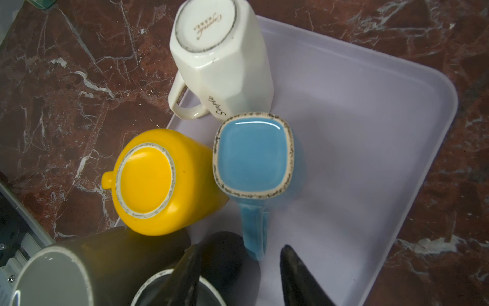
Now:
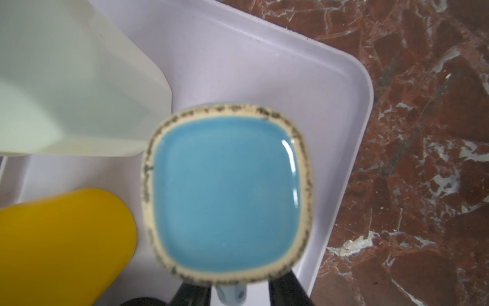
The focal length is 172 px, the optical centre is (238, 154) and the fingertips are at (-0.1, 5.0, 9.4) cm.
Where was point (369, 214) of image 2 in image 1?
[453, 217]
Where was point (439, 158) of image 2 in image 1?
out of view
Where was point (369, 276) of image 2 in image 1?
[452, 285]
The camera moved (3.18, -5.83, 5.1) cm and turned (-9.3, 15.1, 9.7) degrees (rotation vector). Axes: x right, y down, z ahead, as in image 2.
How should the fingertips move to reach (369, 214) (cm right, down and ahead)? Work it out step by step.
In image 1: (453, 217)
Lens distortion: small
Without the rotation = (453, 217) rotated by (9.3, -15.1, -9.7) degrees = (364, 152)
Shift in y = 152 − 214 = -62 px
Pixels from centre = 152 − 154 = -2 px
Depth = (focal length × move down − pixels from centre × move ahead) ÷ shift = (172 × (-5.83) − (-2) × 5.1) ÷ (-62) = (-1002.76 − (-10.2)) ÷ (-62) = -992.56 ÷ (-62) = 16.0 cm
Right of the camera ≈ 12.3 cm
Down from the camera ≈ 5.2 cm
From the fingertips = (right, down, depth) − fingertips = (12.3, 5.2, 16.0) − (-0.1, 5.0, 9.4) = (12.4, 0.2, 6.6) cm
Would the fingertips close on that exact spot? no
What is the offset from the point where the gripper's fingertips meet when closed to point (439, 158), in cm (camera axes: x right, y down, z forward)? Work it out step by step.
In image 1: out of view, so can't triangulate
Depth by eye ≈ 16.0 cm
Right of the camera = (x − centre x) × depth ÷ focal length = (439 − 238) × 16.0 ÷ 172 = 18.7 cm
Down from the camera = (y − centre y) × depth ÷ focal length = (158 − 154) × 16.0 ÷ 172 = 0.4 cm
From the fingertips = (right, down, depth) − fingertips = (18.7, 0.4, 16.0) − (-0.1, 5.0, 9.4) = (18.8, -4.6, 6.6) cm
Would the fingertips close on that exact spot? no
